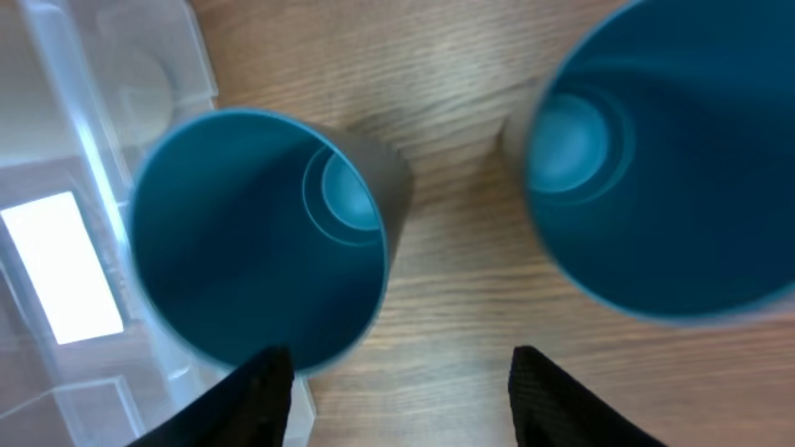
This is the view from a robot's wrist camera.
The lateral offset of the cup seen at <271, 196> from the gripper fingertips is 6.9 centimeters to the left.
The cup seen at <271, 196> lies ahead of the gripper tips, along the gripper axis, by 13.8 centimeters.
